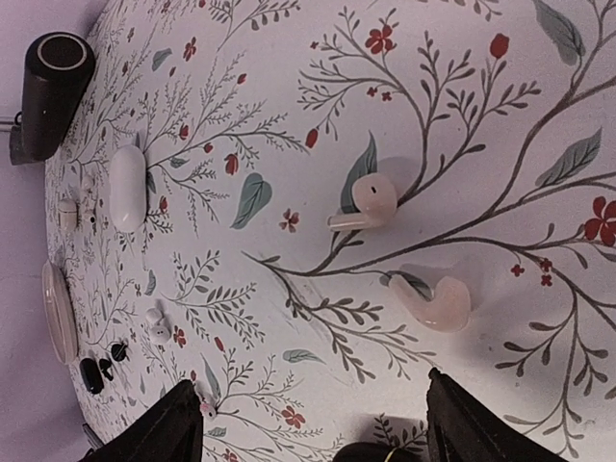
Q: With equal real widths, which would appear wider in the image: the white earbud at pixel (x=372, y=192) or the black cylinder at pixel (x=61, y=63)?
[1] the white earbud
[2] the black cylinder
A: 1
Q: If someone at the camera is told to take the rightmost of the two, which do they pick, the black cylinder at pixel (x=61, y=63) or the white earbud at pixel (x=372, y=192)?
[1] the black cylinder
[2] the white earbud
A: 2
Q: In a camera frame with z pointing forward, is the z-offset from the black cylinder at pixel (x=61, y=63) to the white earbud at pixel (x=372, y=192) positive or negative?
[1] negative
[2] positive
A: 1
Q: After turning this image a quarter turn counterclockwise, is the black cylinder at pixel (x=61, y=63) above or below the white earbud at pixel (x=372, y=192)?
[1] above
[2] below
A: 2
